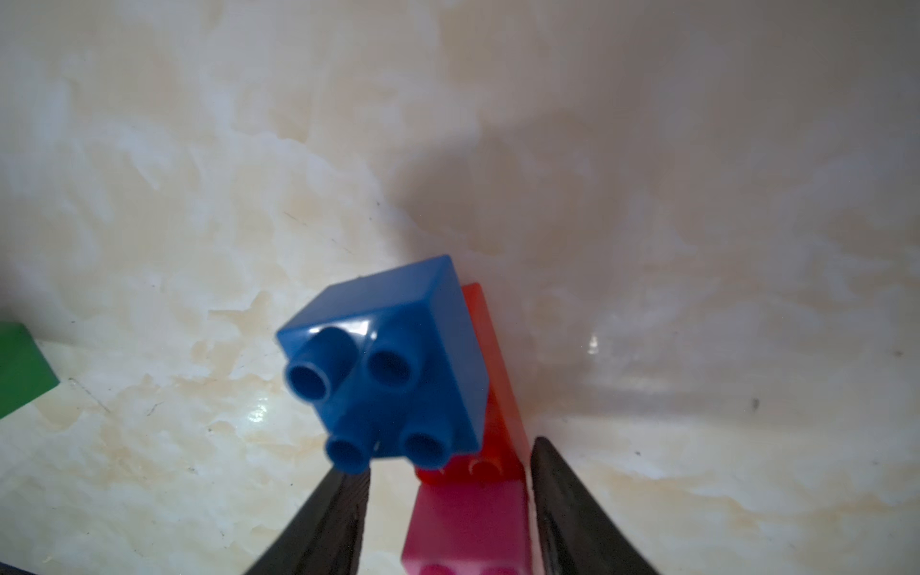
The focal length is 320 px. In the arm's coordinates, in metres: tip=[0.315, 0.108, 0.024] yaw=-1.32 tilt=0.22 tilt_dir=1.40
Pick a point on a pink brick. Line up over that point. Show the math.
Pink brick: pixel (467, 528)
Spot straight below the gripper: (451, 461)
Offset right in the picture ≈ 0.006 m
Offset up in the picture ≈ -0.009 m
Picture right, in the arm's axes = (cos(yaw), sin(yaw)) = (cos(-1.32), sin(-1.32)) = (0.248, -0.969)
Picture up, in the arm's axes = (-sin(yaw), cos(yaw)) = (0.969, 0.248)
Move = offset right × picture right + offset up × picture up = 0.006 × (0.248, -0.969) + (-0.009) × (0.969, 0.248) = (-0.007, -0.008) m
Goal = tip + move = (0.315, 0.108) + (-0.007, -0.008) = (0.308, 0.100) m
Length of the move = √((-0.007)² + (-0.008)²) = 0.011 m
Lined up before moving (within 0.02 m)? 0.011 < 0.02, so yes
